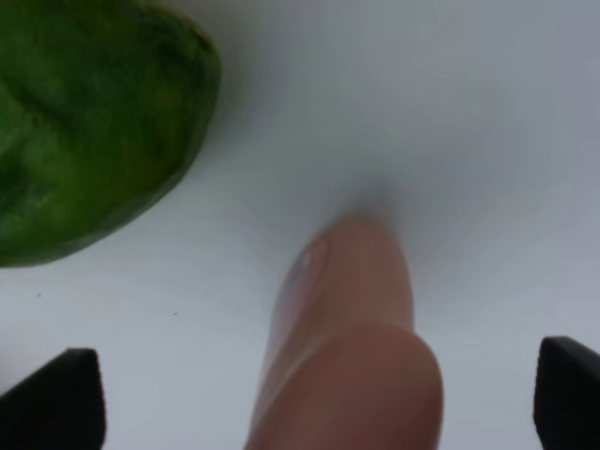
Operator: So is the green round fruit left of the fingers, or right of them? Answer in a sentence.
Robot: To reach the green round fruit, the hand has to go left.
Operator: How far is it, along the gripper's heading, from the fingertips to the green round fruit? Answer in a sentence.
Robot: In the pointing direction, the distance still to close between the jaws and the green round fruit is 0.028 m.
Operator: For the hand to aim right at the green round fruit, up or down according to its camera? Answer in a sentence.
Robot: In image space, the end effector points at the green round fruit after moving up.
